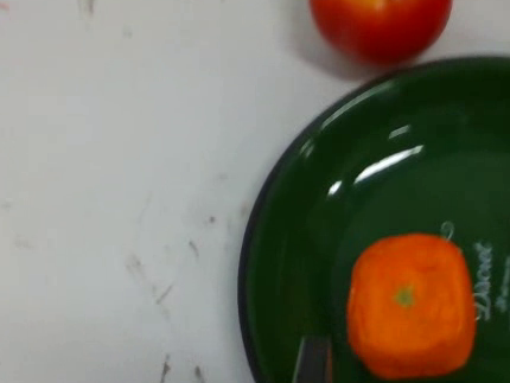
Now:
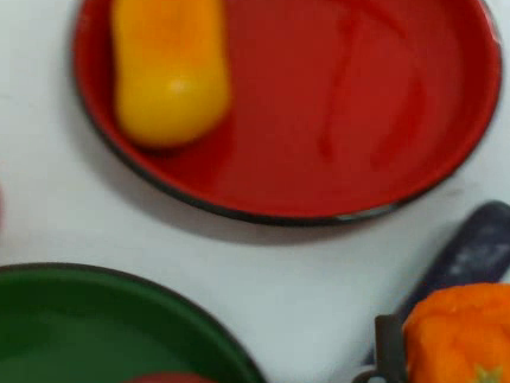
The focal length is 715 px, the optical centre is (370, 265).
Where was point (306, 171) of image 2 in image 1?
out of view
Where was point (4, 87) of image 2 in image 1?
out of view
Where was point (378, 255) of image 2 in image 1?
out of view
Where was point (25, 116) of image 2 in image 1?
out of view
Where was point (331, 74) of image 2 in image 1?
out of view
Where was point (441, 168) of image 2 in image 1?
out of view
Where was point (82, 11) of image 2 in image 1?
out of view
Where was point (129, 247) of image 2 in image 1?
out of view
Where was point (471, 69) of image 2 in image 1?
out of view
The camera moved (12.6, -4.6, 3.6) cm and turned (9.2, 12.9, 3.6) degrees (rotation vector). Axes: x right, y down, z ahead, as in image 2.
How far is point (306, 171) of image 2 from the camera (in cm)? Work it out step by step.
In image 1: out of view, so can't triangulate
Estimated depth ≈ 40.1 cm
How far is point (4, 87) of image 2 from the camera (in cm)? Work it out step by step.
In image 1: out of view, so can't triangulate
Estimated depth ≈ 40.4 cm
